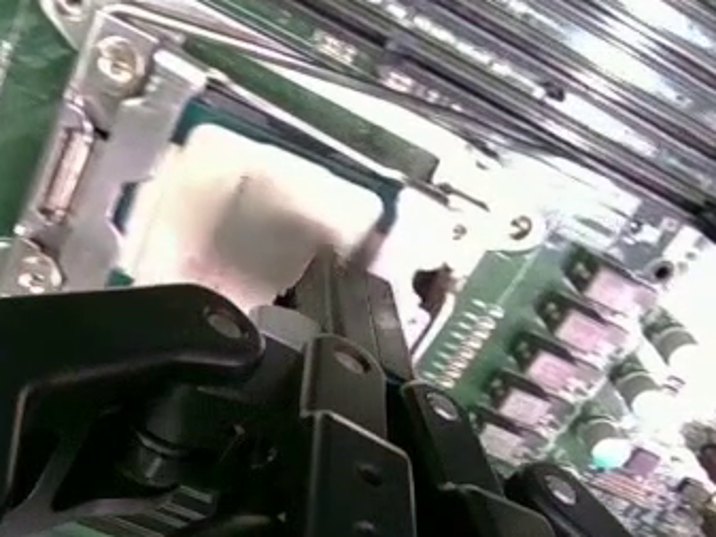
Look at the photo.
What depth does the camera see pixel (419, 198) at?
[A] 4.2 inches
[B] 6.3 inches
[B] 6.3 inches
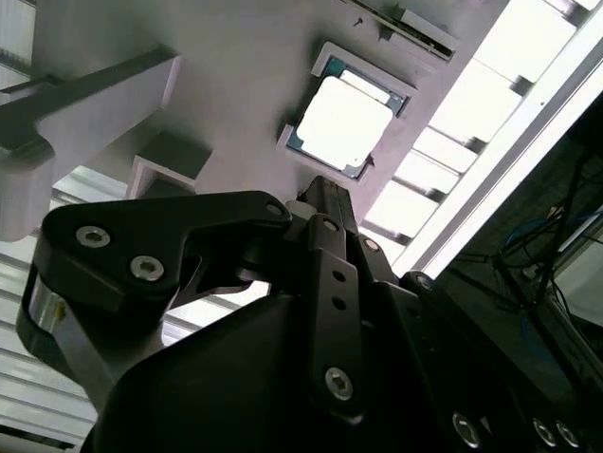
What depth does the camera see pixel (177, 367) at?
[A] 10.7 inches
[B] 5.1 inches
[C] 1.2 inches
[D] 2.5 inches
[D] 2.5 inches
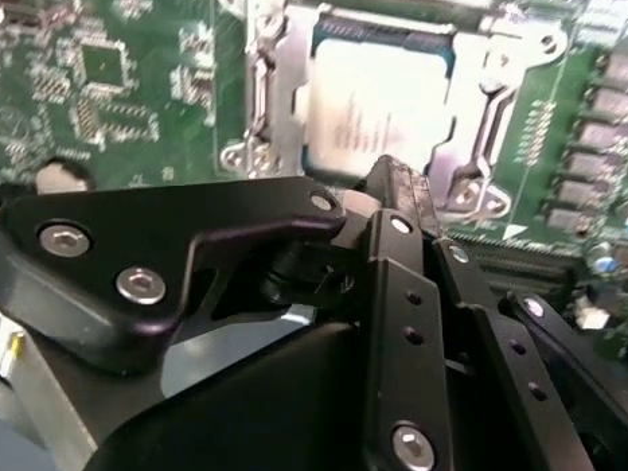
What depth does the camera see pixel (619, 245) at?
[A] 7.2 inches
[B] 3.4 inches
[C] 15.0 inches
[A] 7.2 inches
